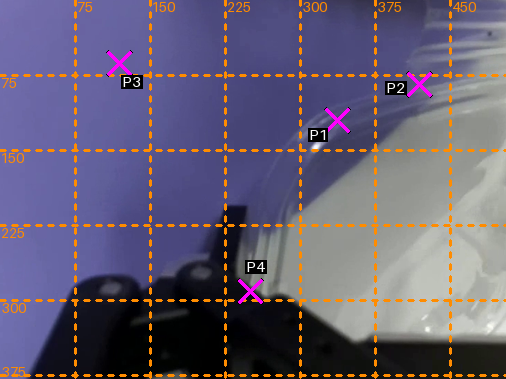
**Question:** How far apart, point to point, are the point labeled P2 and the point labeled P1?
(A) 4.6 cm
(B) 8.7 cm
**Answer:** A

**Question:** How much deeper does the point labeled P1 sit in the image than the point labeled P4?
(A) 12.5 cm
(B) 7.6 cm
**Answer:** B

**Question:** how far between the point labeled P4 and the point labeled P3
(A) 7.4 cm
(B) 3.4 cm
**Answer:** A

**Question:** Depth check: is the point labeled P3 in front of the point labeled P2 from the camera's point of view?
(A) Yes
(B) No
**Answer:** A

